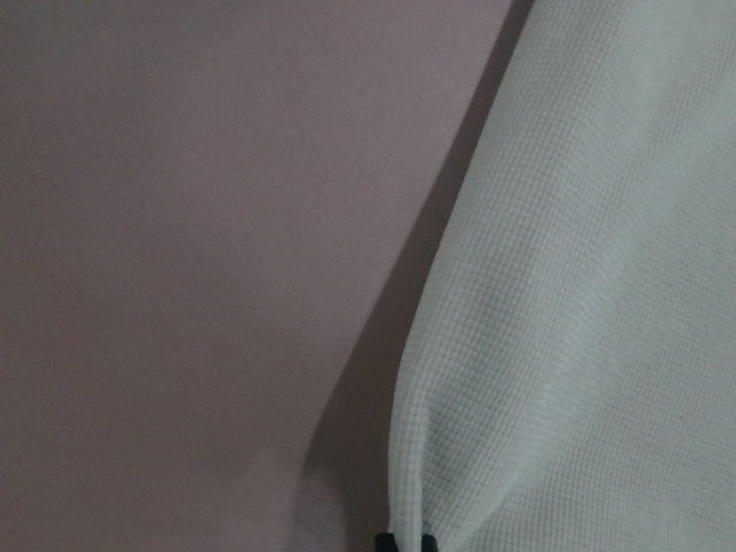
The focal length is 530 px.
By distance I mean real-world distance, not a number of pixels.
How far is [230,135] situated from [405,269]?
0.227ft

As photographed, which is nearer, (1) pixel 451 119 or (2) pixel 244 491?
(2) pixel 244 491

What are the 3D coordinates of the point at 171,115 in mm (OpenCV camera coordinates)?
(-59, -49, 161)

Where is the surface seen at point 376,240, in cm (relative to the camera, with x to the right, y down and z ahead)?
(0.3, -1.2, 17.3)

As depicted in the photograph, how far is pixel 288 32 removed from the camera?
17.2 centimetres

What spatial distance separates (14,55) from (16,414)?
0.102m

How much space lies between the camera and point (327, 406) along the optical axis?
0.543ft

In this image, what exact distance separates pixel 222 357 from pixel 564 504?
4.73 inches

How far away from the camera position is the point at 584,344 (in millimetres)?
181

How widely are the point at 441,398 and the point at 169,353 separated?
8.1 cm

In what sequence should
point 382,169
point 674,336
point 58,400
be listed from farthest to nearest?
1. point 674,336
2. point 382,169
3. point 58,400

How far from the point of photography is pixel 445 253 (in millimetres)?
172

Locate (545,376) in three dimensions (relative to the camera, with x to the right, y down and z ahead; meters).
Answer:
(0.056, 0.031, 0.170)

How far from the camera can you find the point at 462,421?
16.3cm

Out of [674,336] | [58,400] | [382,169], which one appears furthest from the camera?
[674,336]

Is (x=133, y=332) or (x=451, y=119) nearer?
(x=133, y=332)

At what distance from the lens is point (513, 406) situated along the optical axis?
0.165m

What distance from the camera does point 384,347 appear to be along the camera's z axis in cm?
17.1

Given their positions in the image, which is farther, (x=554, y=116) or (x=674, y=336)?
(x=674, y=336)

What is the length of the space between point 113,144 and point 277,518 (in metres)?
0.121

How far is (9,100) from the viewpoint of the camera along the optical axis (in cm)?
15.1

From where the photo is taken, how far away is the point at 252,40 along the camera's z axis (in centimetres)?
16.9

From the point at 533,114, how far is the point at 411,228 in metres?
0.055
